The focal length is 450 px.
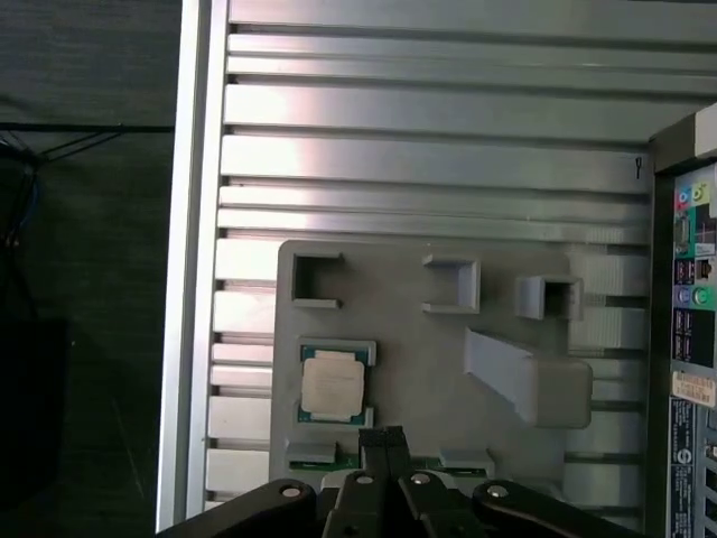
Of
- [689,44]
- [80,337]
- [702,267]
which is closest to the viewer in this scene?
[702,267]

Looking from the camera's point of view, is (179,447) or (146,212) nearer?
(179,447)

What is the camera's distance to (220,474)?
0.334 metres

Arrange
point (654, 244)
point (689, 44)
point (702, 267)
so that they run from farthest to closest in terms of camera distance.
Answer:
1. point (689, 44)
2. point (654, 244)
3. point (702, 267)

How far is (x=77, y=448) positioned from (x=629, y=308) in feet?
4.391

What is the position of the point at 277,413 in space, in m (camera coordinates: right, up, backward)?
(-0.058, -0.103, -0.328)

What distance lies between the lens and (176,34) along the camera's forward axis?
4.019 feet

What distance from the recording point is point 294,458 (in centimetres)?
30.4

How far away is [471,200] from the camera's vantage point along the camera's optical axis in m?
0.340

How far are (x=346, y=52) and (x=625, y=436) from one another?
364 mm

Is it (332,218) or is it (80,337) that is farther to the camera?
(80,337)

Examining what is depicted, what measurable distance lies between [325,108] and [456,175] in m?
0.113

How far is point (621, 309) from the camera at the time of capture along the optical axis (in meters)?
0.337

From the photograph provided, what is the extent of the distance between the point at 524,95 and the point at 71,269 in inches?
49.07

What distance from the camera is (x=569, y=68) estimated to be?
1.122 feet

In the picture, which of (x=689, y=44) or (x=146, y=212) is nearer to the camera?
(x=689, y=44)

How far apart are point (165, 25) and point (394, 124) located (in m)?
1.198

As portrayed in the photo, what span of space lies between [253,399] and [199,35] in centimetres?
28.5

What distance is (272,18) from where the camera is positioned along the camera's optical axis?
0.344 meters

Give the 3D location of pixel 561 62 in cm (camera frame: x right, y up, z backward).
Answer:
(16.0, 16.4, -34.2)

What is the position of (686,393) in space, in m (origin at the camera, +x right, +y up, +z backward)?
(0.226, -0.082, -0.301)

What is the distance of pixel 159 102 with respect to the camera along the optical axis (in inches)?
47.88

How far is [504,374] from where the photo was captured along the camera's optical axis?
0.813 feet
